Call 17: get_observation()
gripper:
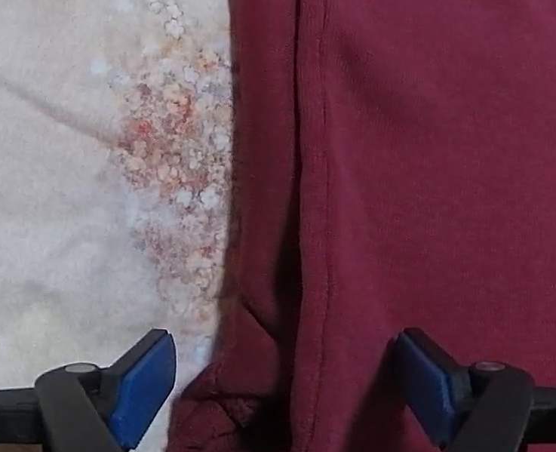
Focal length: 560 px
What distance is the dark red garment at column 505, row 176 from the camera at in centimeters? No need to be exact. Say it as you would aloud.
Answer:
nineteen centimetres
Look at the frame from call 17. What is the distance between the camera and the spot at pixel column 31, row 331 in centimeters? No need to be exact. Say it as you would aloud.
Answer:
thirteen centimetres
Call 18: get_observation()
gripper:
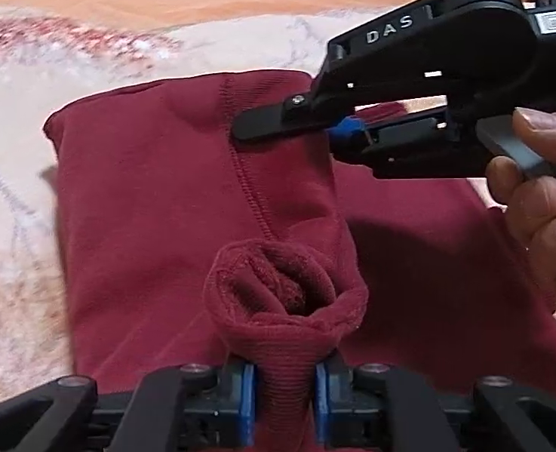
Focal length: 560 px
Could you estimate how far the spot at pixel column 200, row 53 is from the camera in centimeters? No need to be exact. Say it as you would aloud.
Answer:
forty-six centimetres
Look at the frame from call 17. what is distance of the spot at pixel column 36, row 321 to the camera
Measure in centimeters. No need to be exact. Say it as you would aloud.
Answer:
fourteen centimetres
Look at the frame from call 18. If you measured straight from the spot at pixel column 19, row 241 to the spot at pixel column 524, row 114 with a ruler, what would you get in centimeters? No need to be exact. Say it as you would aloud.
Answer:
twenty-seven centimetres
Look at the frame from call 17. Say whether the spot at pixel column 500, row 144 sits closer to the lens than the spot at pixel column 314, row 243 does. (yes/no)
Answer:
no
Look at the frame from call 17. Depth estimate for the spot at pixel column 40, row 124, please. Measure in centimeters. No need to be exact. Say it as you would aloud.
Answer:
fifteen centimetres
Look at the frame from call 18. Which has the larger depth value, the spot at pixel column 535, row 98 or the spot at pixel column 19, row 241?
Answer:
the spot at pixel column 19, row 241
